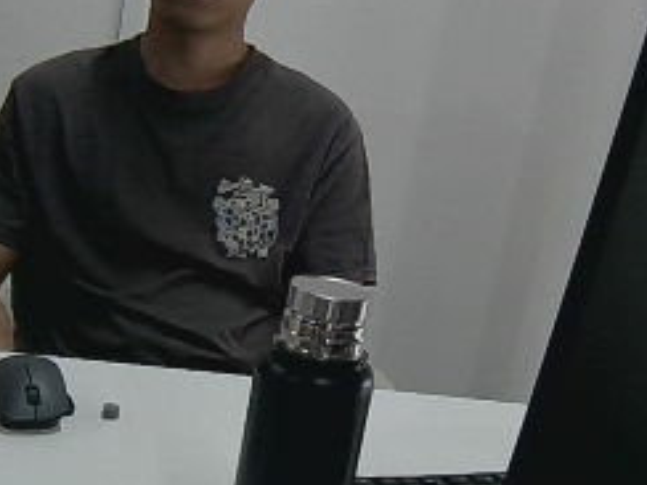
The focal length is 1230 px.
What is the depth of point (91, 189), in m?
1.484
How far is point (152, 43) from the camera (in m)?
1.505
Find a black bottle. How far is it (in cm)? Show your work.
Position in the image: (311, 388)
Opposite edges: (241, 452), (351, 474)
Size in pixels = √((351 − 241)² + (474 − 452)²) = 112 px
True size ≈ 6.5 cm
Depth = focal length × true size ÷ size in pixels = 1230 × 6.5 ÷ 112 = 71.4 cm
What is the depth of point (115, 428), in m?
1.021
